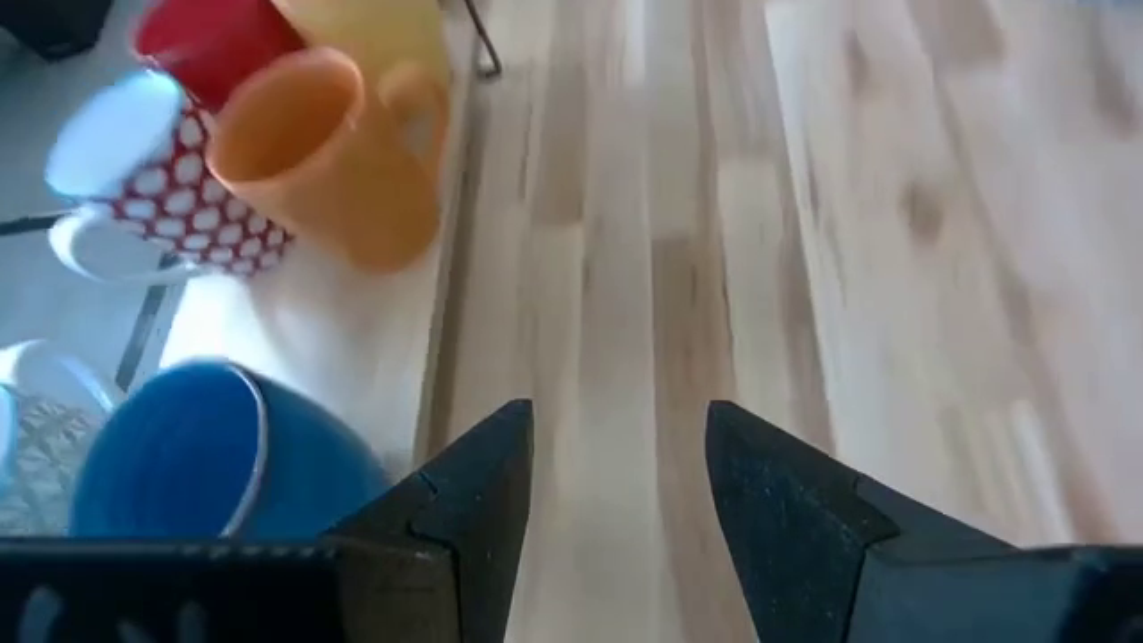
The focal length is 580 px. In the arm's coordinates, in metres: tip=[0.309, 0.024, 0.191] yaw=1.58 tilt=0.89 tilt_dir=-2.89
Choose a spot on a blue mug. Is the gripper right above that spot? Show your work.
Blue mug: at (224, 461)
Where the gripper would land: (719, 557)
Error right in the picture ≈ -0.202 m
Error up in the picture ≈ 0.035 m
Picture right, in the arm's axes = (cos(yaw), sin(yaw)) = (cos(1.58), sin(1.58)) = (-0.009, 1.000)
Picture up, in the arm's axes = (-sin(yaw), cos(yaw)) = (-1.000, -0.009)
Move = error right × picture right + error up × picture up = -0.202 × (-0.009, 1.000) + 0.035 × (-1.000, -0.009) = (-0.033, -0.202) m
New position = tip + move = (0.309, 0.024) + (-0.033, -0.202) = (0.276, -0.178) m
Length of the move = √((-0.033)² + (-0.202)²) = 0.205 m
Lined up (within 0.02 m)? 0.205 ≥ 0.02, so no
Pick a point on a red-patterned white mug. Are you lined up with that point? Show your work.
Red-patterned white mug: at (125, 159)
Where the gripper would land: (719, 557)
Error right in the picture ≈ -0.256 m
Error up in the picture ≈ 0.177 m
Picture right, in the arm's axes = (cos(yaw), sin(yaw)) = (cos(1.58), sin(1.58)) = (-0.009, 1.000)
Picture up, in the arm's axes = (-sin(yaw), cos(yaw)) = (-1.000, -0.009)
Move = error right × picture right + error up × picture up = -0.256 × (-0.009, 1.000) + 0.177 × (-1.000, -0.009) = (-0.175, -0.258) m
New position = tip + move = (0.309, 0.024) + (-0.175, -0.258) = (0.134, -0.234) m
Length of the move = √((-0.175)² + (-0.258)²) = 0.312 m
Lined up (within 0.02 m)? 0.312 ≥ 0.02, so no
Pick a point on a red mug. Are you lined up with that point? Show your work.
Red mug: at (208, 41)
Where the gripper would land: (719, 557)
Error right in the picture ≈ -0.234 m
Error up in the picture ≈ 0.258 m
Picture right, in the arm's axes = (cos(yaw), sin(yaw)) = (cos(1.58), sin(1.58)) = (-0.009, 1.000)
Picture up, in the arm's axes = (-sin(yaw), cos(yaw)) = (-1.000, -0.009)
Move = error right × picture right + error up × picture up = -0.234 × (-0.009, 1.000) + 0.258 × (-1.000, -0.009) = (-0.256, -0.236) m
New position = tip + move = (0.309, 0.024) + (-0.256, -0.236) = (0.053, -0.212) m
Length of the move = √((-0.256)² + (-0.236)²) = 0.348 m
Lined up (within 0.02 m)? 0.348 ≥ 0.02, so no
